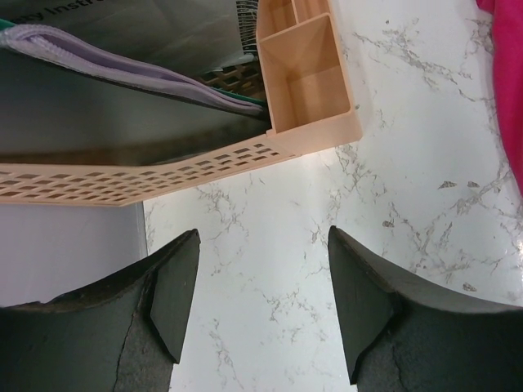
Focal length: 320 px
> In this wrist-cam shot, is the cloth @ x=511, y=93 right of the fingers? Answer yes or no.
yes
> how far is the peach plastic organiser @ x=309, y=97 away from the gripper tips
around 9.0 in
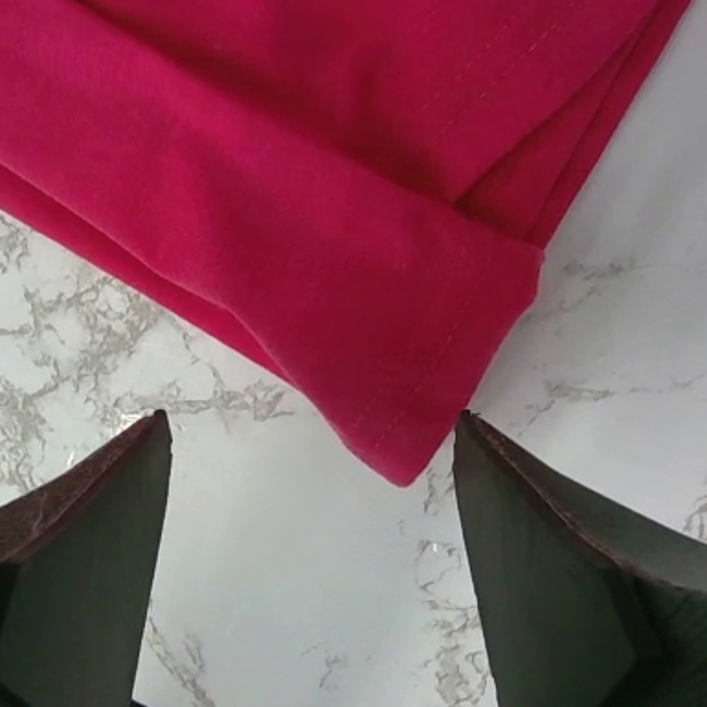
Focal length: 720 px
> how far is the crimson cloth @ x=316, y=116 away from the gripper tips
around 2.9 in
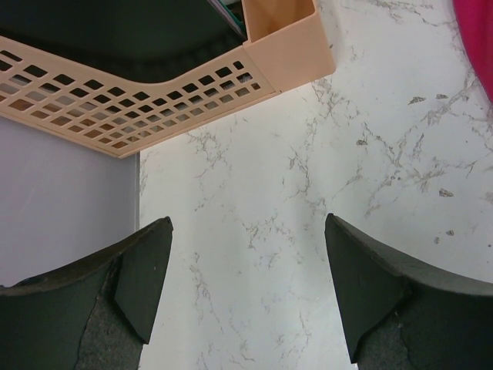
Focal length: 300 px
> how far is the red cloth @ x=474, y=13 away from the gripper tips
around 11.5 in
